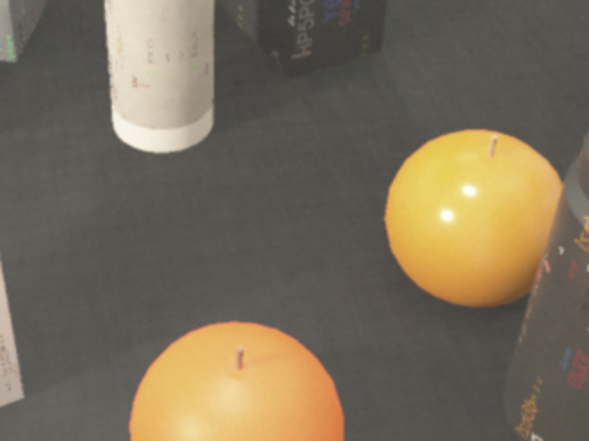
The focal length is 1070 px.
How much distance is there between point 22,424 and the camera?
0.432 meters

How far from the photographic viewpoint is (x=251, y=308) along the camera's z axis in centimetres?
48.4

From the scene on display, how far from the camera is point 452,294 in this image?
46.5cm

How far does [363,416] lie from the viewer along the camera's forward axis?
446 millimetres

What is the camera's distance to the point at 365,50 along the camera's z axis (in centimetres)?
62.8

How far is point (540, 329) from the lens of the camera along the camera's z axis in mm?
400

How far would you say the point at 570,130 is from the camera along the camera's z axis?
0.590 meters
